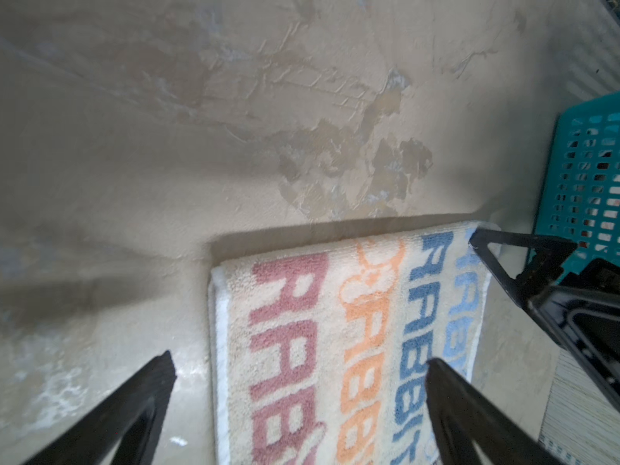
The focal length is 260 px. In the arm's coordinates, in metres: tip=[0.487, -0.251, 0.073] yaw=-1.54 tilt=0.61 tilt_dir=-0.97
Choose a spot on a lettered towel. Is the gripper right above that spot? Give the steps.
Lettered towel: at (331, 320)
Where the gripper would land: (248, 314)
Error right in the picture ≈ 0.054 m
Error up in the picture ≈ -0.019 m
Picture right, in the arm's axes = (cos(yaw), sin(yaw)) = (cos(-1.54), sin(-1.54)) = (0.031, -1.000)
Picture up, in the arm's axes = (-sin(yaw), cos(yaw)) = (1.000, 0.031)
Move = error right × picture right + error up × picture up = 0.054 × (0.031, -1.000) + (-0.019) × (1.000, 0.031) = (-0.017, -0.055) m
New position = tip + move = (0.487, -0.251) + (-0.017, -0.055) = (0.470, -0.306) m
Distance to move = √((-0.017)² + (-0.055)²) = 0.058 m
Lined up (within 0.02 m)? 0.058 ≥ 0.02, so no
